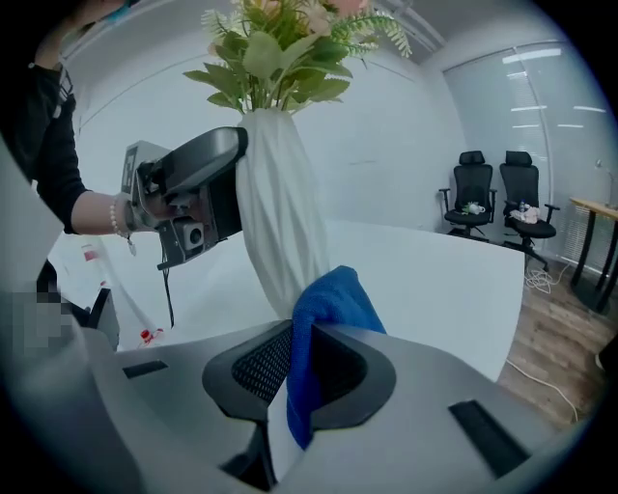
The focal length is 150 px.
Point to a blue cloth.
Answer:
(338, 295)

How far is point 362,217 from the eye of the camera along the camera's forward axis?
104.8cm

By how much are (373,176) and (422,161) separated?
2.605ft

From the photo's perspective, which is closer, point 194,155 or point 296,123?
point 194,155

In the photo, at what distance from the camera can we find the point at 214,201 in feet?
0.507

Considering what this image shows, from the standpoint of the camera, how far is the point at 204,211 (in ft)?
0.499

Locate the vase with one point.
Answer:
(275,223)

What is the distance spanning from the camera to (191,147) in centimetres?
7.7

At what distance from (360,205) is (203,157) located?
1.075 metres

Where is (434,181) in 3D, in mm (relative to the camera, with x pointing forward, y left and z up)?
(1285, -1461, 758)

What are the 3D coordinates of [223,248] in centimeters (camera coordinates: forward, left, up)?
(73.7, 45.9, -0.6)

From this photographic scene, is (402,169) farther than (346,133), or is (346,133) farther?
(402,169)

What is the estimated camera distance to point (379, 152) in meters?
0.972

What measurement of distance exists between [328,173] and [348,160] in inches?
7.36

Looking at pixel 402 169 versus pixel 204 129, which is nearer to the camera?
pixel 204 129

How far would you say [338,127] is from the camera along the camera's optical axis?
82.5 cm

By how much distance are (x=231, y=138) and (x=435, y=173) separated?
209.4 cm

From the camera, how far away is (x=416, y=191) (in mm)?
1204

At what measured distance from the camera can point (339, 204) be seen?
95.8 centimetres
